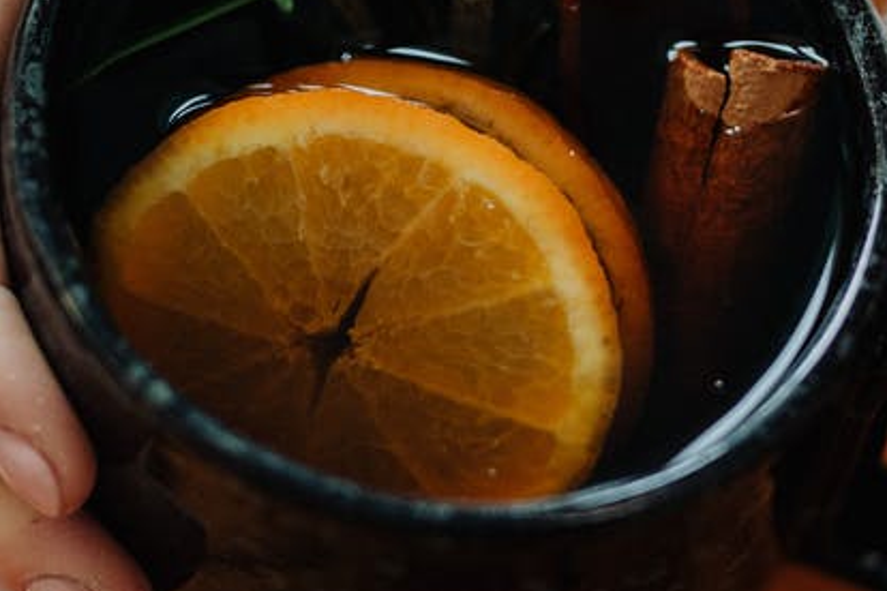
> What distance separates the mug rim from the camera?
about 0.26 metres
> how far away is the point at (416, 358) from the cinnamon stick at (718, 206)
about 0.04 metres
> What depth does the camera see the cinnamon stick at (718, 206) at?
about 0.30 metres
